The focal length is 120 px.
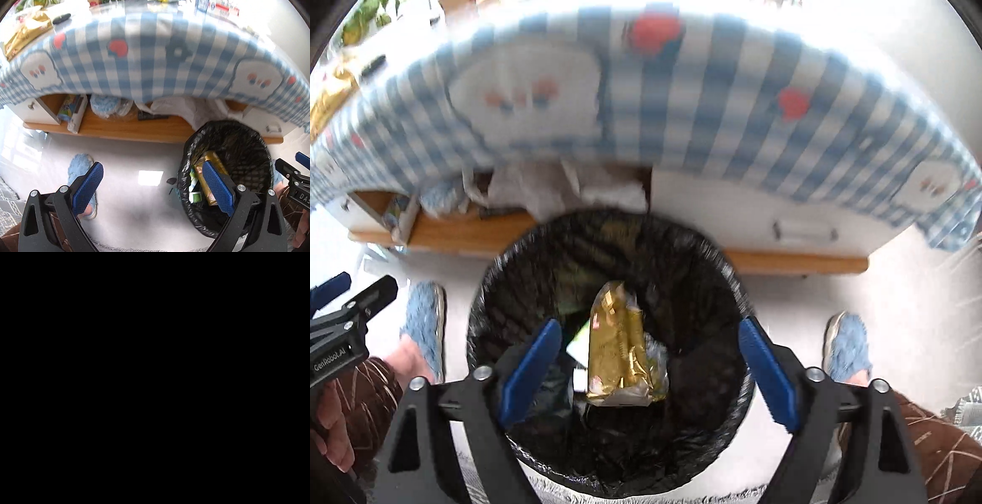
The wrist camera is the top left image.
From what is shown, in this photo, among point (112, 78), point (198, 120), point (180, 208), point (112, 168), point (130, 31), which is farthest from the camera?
point (112, 168)

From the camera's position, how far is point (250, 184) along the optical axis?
25.8 cm

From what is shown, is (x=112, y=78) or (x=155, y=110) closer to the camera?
(x=112, y=78)

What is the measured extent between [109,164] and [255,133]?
1.672 ft

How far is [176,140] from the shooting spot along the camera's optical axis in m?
0.351

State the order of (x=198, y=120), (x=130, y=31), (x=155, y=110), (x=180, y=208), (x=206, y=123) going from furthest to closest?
(x=180, y=208) > (x=155, y=110) > (x=198, y=120) > (x=206, y=123) > (x=130, y=31)

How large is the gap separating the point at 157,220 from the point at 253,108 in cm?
46.9

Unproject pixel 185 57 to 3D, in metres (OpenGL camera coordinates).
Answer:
(0.033, 0.075, -0.119)

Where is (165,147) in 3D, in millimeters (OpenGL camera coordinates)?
(42, -85, -495)

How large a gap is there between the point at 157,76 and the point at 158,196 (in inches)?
16.24

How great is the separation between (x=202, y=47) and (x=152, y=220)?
50.2cm

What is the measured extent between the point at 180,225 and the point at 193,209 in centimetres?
27.7

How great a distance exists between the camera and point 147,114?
35.8 centimetres

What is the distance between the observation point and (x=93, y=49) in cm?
10.5

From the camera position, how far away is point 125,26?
8.8 centimetres

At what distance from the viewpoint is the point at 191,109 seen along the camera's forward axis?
29.3 cm

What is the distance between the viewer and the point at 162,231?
13.34 inches

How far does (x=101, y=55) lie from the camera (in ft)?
0.372

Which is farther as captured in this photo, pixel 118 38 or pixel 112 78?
pixel 112 78

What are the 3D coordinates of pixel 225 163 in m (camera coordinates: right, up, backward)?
(0.233, -0.121, -0.353)

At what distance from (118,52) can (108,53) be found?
1.2 centimetres

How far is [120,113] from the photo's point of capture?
358mm

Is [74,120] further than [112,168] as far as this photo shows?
No
